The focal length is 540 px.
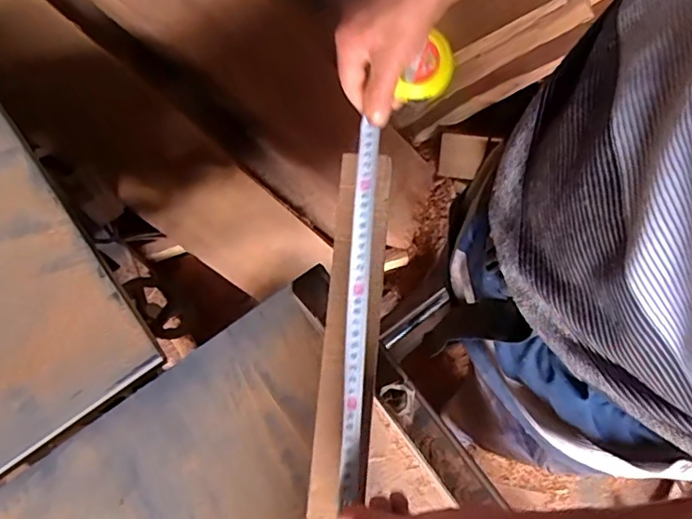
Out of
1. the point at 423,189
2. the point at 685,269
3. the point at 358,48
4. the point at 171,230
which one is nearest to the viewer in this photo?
the point at 685,269

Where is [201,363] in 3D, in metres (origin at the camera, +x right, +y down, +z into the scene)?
(-0.153, 0.110, 0.573)

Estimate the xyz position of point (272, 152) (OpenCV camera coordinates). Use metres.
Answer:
(-0.158, -0.229, 1.158)

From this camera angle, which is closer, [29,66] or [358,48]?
[358,48]

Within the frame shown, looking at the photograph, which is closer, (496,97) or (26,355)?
(26,355)

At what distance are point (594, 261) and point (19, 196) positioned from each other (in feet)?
2.04

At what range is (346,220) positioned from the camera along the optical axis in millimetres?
542

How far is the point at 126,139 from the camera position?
1.02 meters

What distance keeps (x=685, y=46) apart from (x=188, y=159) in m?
0.96

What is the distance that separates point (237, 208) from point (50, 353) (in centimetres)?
59.1

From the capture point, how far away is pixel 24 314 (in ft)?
1.93

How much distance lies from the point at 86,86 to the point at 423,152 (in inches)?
29.53

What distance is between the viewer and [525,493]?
1180 mm

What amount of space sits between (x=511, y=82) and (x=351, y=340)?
87.9 centimetres

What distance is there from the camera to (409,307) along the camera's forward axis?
1285 mm

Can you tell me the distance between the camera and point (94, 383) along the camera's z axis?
1.871 ft

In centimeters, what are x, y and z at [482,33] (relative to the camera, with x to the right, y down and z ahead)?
(26.5, -44.0, 105.1)

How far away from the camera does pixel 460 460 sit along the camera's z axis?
546 mm

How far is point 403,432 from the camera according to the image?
1.771 feet

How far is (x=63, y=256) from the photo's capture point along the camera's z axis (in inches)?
24.03

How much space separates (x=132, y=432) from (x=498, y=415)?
378mm

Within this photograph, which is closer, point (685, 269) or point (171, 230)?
point (685, 269)

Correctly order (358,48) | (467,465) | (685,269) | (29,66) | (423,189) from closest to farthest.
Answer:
(685,269)
(358,48)
(467,465)
(29,66)
(423,189)
